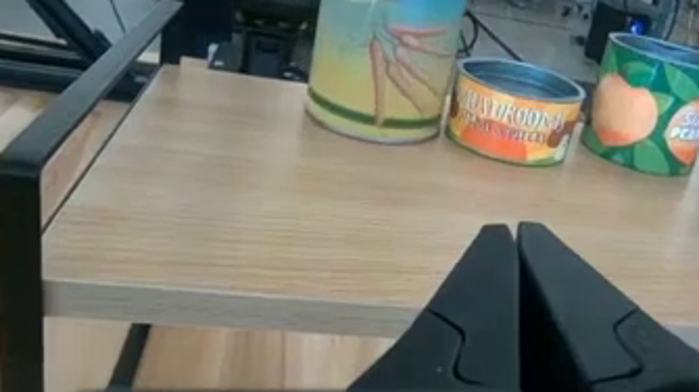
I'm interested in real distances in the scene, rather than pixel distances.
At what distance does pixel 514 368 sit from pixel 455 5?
0.27 metres

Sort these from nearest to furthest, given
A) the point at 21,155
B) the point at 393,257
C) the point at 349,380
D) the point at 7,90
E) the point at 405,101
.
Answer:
the point at 21,155, the point at 393,257, the point at 405,101, the point at 349,380, the point at 7,90

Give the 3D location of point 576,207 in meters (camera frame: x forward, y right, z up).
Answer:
(0.293, 0.102, -0.005)

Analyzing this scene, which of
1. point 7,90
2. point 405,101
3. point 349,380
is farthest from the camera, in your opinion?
point 7,90

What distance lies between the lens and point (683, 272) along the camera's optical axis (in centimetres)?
25.3

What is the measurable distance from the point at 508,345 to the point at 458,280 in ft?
0.06

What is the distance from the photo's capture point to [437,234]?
255 millimetres

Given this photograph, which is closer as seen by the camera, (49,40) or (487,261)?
(487,261)

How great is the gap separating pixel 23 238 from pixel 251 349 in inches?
9.75

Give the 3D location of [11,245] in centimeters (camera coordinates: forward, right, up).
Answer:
(19.5, -9.0, -1.3)

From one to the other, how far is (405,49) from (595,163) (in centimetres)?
12.1

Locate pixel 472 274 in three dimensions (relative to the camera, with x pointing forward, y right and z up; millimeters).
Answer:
(82, 15, -10)

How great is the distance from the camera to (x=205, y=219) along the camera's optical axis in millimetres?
243

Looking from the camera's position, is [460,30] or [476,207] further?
[460,30]

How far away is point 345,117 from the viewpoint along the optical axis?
328 mm

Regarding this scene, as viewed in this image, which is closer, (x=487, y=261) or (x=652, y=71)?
(x=487, y=261)

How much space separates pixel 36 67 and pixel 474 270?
732mm

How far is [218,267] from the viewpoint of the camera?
0.22 meters

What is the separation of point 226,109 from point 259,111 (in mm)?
16

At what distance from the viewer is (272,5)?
0.64 m

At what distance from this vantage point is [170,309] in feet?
0.68

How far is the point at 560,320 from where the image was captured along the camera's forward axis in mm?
70

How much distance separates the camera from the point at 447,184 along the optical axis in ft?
0.97
